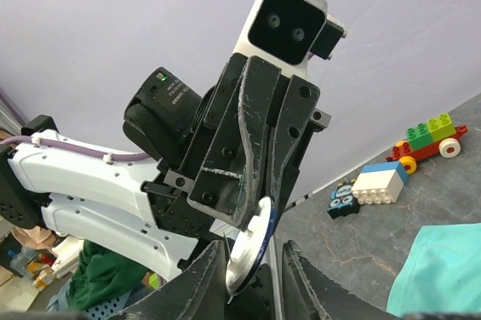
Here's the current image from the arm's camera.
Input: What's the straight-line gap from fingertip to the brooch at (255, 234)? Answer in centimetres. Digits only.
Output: 0.8
